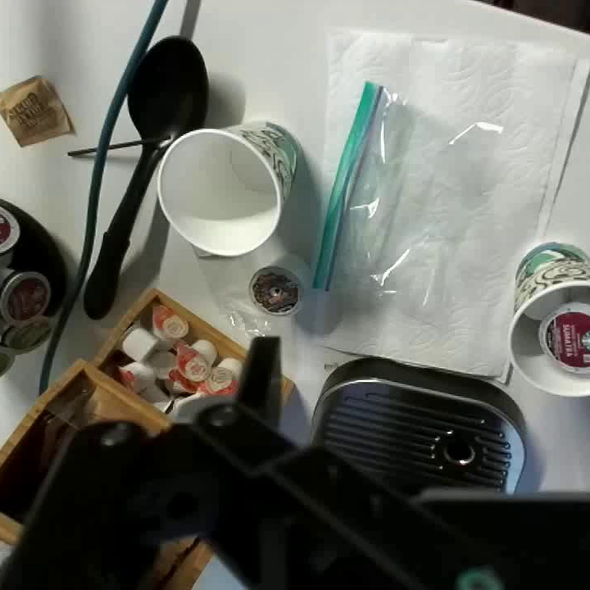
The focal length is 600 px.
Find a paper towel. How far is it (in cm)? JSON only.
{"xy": [492, 93], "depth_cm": 45.2}
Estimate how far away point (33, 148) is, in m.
0.556
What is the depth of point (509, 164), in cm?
47.4
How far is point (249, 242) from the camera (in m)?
0.434
